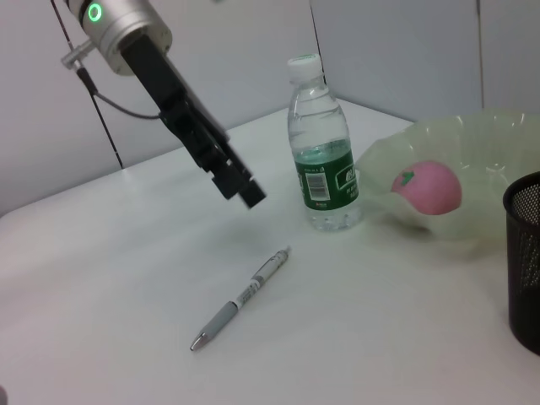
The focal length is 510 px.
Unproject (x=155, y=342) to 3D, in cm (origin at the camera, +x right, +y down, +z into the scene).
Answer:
(-10.5, 12.2, 44.9)

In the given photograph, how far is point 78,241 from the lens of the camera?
661mm

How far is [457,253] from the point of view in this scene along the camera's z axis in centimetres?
46.0

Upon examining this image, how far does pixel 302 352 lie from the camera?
39.7cm

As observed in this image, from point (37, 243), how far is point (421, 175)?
50.4cm

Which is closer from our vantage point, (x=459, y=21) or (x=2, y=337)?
(x=2, y=337)

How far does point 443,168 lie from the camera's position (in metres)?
0.485

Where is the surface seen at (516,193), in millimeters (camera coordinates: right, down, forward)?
(162, -7, 347)

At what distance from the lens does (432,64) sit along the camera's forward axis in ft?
2.178

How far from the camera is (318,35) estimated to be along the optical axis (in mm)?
918

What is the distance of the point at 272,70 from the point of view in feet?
3.024

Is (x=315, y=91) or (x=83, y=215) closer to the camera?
(x=315, y=91)

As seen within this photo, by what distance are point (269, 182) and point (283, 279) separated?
0.735 feet

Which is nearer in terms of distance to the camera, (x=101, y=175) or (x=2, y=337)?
(x=2, y=337)

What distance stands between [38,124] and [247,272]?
1.575ft

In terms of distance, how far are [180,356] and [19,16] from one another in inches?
22.53

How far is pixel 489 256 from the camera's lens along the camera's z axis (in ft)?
1.466
